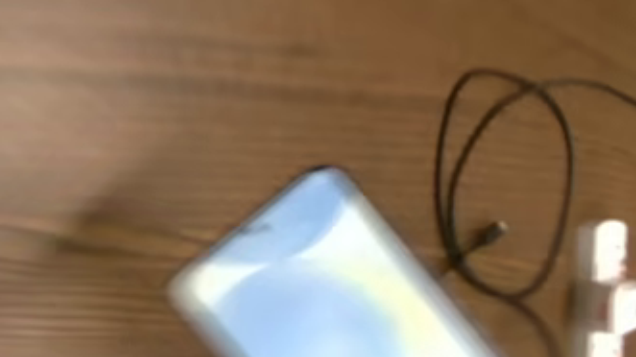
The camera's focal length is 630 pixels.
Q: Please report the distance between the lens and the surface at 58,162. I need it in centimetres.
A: I'd estimate 31.6 centimetres.
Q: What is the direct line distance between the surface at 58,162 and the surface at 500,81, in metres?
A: About 0.348 metres.
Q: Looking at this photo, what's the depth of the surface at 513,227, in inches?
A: Around 20.9 inches.
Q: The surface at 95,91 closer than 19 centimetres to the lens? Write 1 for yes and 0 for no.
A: 0
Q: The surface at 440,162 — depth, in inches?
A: 18.5 inches from the camera.
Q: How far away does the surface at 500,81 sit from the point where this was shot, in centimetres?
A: Depth: 51.4 centimetres.
